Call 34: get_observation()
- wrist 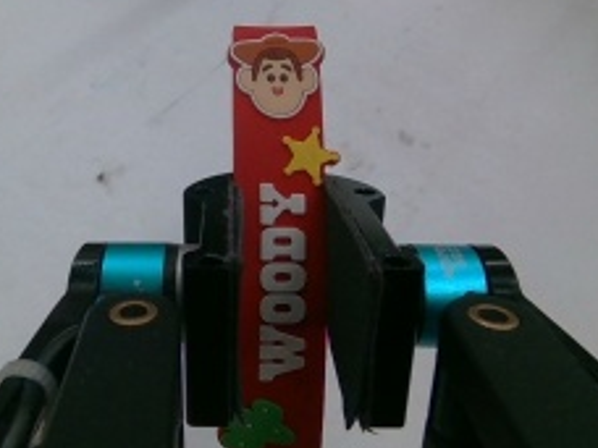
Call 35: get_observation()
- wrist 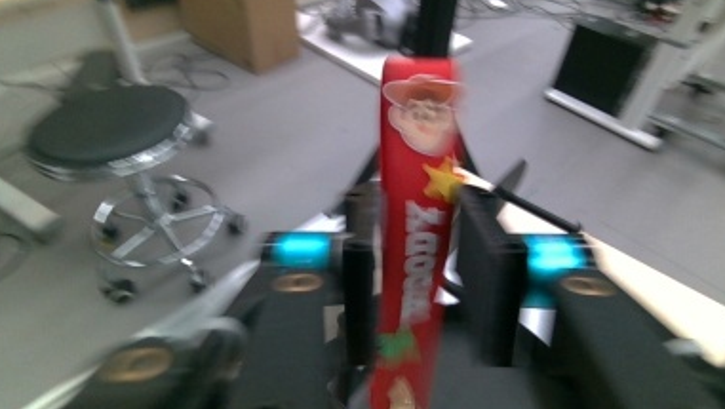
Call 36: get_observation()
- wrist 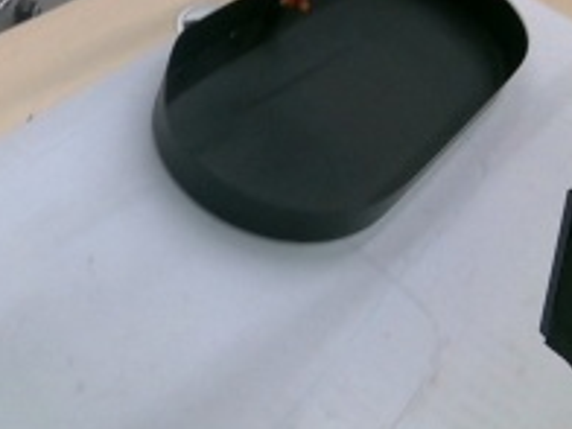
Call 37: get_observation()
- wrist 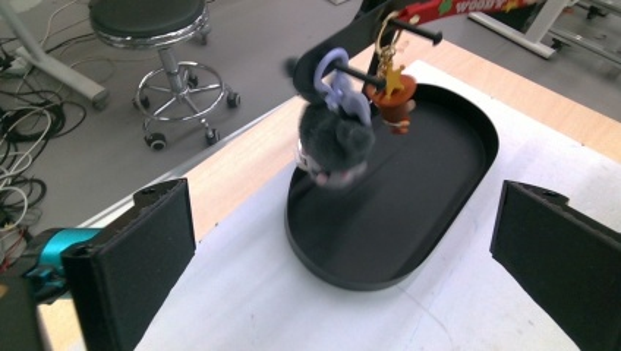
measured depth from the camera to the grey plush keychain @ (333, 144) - 0.251 metres
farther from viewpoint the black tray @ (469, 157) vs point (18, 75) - point (18, 75)
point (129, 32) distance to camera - 0.825 metres
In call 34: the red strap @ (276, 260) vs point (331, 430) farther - point (331, 430)
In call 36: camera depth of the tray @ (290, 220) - 0.318 metres
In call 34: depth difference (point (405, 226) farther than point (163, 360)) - 0.195 metres
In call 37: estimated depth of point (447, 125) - 0.422 metres
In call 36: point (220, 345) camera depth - 0.291 metres
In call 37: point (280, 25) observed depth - 1.696 metres
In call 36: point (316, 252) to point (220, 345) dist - 0.076 metres
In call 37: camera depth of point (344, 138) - 0.245 metres
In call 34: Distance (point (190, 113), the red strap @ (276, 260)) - 0.188 metres
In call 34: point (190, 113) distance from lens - 0.271 metres
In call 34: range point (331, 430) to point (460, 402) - 0.142 metres
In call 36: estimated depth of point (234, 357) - 0.290 metres
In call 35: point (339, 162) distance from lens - 1.518 metres
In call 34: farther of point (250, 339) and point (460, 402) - point (250, 339)
